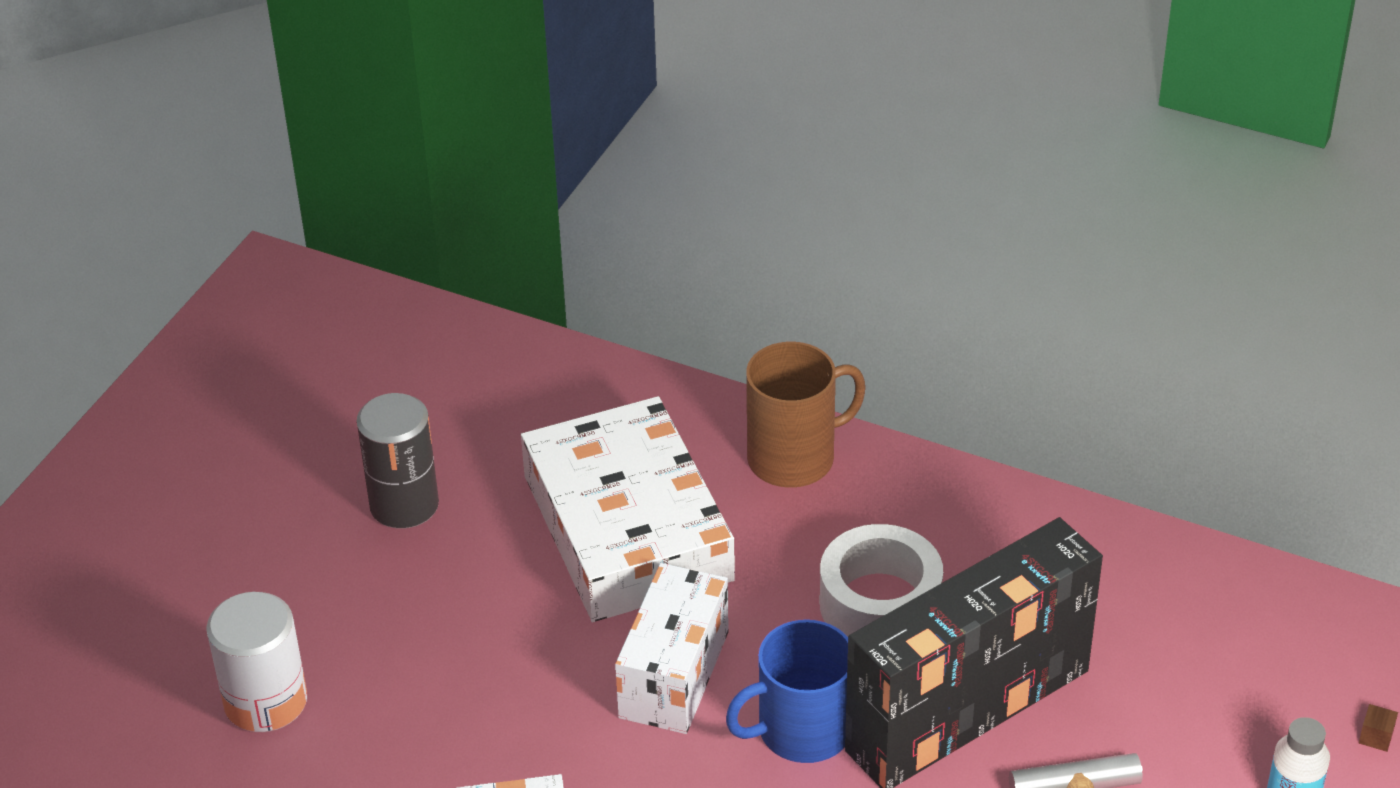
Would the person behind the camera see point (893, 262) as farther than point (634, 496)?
Yes

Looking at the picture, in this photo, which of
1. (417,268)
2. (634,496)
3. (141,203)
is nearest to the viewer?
(634,496)

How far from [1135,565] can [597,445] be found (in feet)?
1.69

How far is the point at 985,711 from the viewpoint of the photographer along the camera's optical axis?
229.9 cm

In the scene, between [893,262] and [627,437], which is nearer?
[627,437]

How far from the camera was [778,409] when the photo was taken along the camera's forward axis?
8.115 ft

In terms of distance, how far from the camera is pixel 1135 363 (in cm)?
390.6

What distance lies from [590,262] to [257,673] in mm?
1880

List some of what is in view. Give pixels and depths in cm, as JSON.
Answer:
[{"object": "can", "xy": [257, 661], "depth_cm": 226.9}, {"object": "box", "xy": [672, 648], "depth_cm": 230.1}]

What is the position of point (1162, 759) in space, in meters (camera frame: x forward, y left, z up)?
(2.297, -0.400, -0.316)

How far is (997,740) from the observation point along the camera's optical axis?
2316 millimetres

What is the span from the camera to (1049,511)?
2.51 meters

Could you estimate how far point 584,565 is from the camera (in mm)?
2395

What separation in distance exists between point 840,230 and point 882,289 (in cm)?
15.2

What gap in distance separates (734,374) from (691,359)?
0.07 m

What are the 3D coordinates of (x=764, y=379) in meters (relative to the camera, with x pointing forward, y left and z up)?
(2.544, -0.062, 0.014)

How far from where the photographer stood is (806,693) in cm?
223.7

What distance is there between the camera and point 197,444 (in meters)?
2.60
